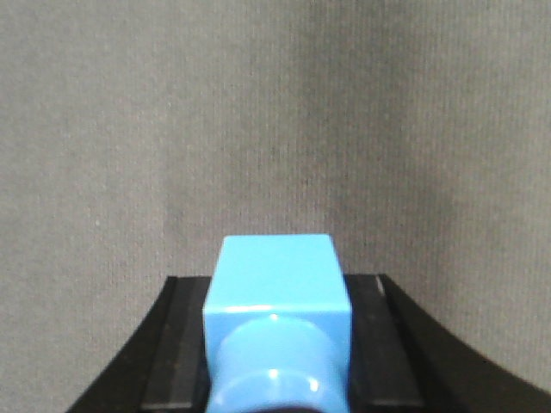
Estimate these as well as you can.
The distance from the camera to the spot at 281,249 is 4 inches.
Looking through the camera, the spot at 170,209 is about 9 inches away.
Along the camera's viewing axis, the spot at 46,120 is 9 inches out.
